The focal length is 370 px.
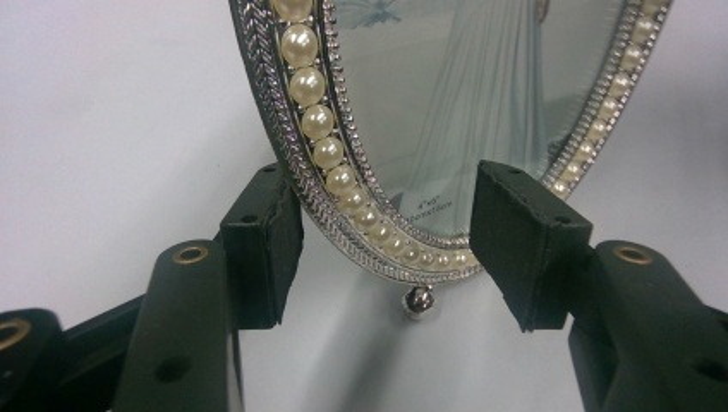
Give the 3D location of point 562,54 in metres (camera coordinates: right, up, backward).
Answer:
(0.072, 0.055, -0.135)

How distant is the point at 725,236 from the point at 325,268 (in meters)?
0.181

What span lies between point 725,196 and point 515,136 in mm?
128

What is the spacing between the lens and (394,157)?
0.103 m

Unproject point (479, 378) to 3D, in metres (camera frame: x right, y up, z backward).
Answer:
(0.040, -0.059, -0.127)

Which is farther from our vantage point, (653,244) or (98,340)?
(653,244)

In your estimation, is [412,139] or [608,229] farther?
[608,229]

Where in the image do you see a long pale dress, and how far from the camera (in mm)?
[479, 95], 120 mm

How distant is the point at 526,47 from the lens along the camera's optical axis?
0.125 m

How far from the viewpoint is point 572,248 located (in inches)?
2.98

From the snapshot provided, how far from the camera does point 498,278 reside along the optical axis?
0.305 ft

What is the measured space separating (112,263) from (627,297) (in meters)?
0.160

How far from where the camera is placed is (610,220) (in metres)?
0.168

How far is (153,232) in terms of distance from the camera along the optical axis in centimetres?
14.9

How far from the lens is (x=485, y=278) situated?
0.486ft

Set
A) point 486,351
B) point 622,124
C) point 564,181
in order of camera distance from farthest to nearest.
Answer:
point 622,124, point 564,181, point 486,351

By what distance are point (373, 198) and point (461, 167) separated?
4.4 cm

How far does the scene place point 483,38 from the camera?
111 millimetres
